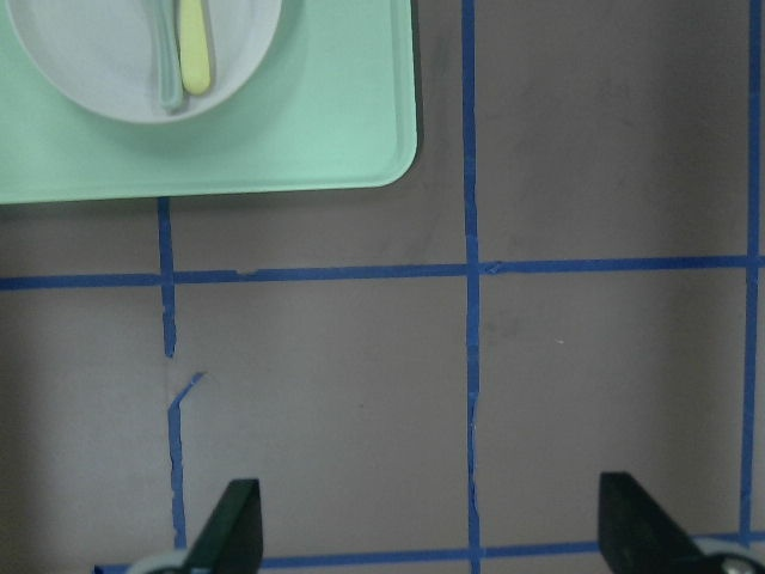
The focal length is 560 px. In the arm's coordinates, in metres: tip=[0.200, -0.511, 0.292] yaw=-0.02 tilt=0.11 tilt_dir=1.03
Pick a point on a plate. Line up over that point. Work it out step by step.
Plate: pixel (91, 47)
Spot straight below the gripper: (383, 357)
Error right in the picture ≈ -0.218 m
Error up in the picture ≈ 0.247 m
Picture right, in the arm's axes = (cos(yaw), sin(yaw)) = (cos(-0.02), sin(-0.02)) = (1.000, -0.020)
Picture up, in the arm's axes = (-sin(yaw), cos(yaw)) = (0.020, 1.000)
Move = error right × picture right + error up × picture up = -0.218 × (1.000, -0.020) + 0.247 × (0.020, 1.000) = (-0.213, 0.251) m
Target = tip + move = (0.200, -0.511) + (-0.213, 0.251) = (-0.013, -0.260) m
Length of the move = √((-0.213)² + 0.251²) = 0.329 m
Lined up before the move (within 0.02 m)? 0.329 ≥ 0.02, so no
